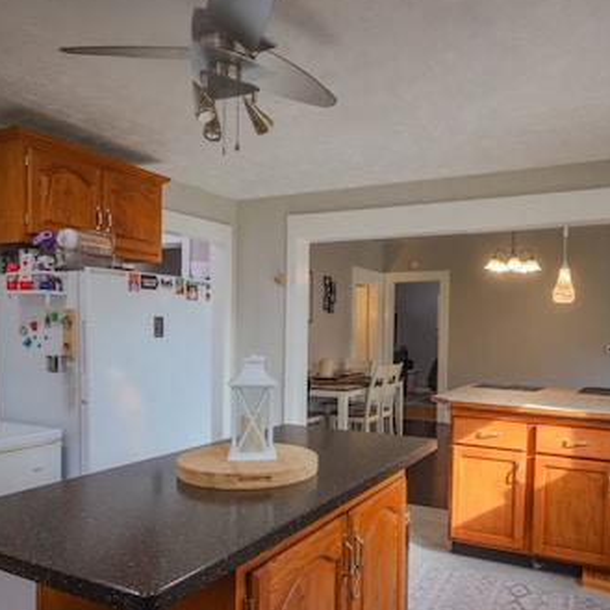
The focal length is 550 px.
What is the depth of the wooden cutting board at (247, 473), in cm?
138.9
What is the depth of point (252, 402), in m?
1.47
